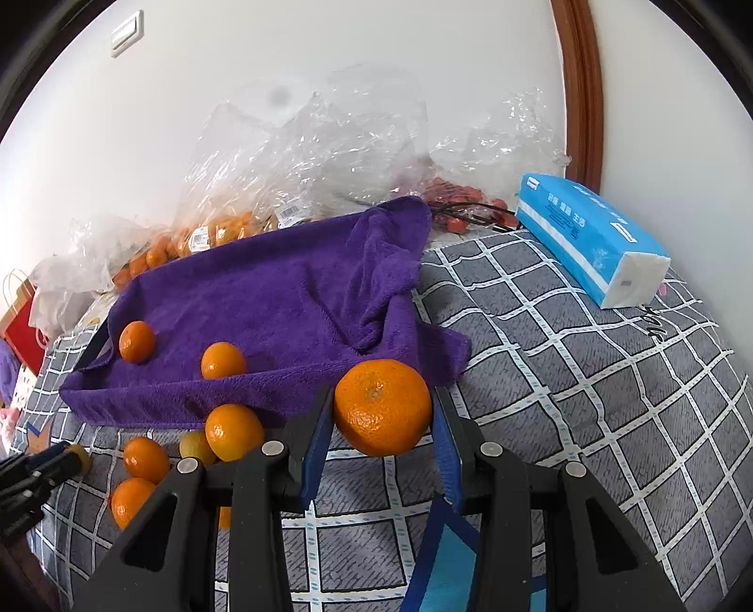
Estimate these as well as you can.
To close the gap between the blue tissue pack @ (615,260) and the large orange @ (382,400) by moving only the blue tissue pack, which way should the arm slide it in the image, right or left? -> left
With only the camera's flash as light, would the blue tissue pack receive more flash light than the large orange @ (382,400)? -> no
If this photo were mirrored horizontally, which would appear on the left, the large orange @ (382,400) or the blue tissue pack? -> the blue tissue pack
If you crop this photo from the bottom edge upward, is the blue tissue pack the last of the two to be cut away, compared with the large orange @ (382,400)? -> yes
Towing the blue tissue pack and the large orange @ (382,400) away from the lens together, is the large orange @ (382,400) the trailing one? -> yes
